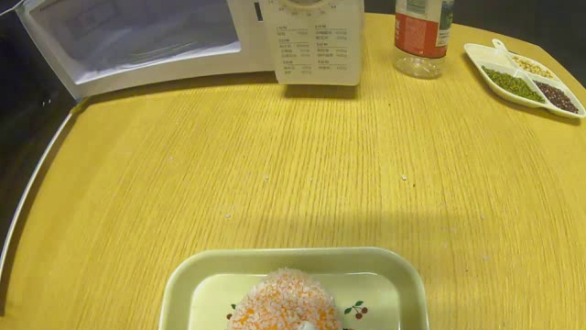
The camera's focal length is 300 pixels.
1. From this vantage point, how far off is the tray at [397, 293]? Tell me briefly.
Seen from the camera, the tray at [397, 293] lies at a depth of 15.1 cm.
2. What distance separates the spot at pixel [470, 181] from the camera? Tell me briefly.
The camera is separated from the spot at pixel [470, 181] by 20.0 cm.
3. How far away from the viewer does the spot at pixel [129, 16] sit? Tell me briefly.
Looking through the camera, the spot at pixel [129, 16] is about 41.0 cm away.
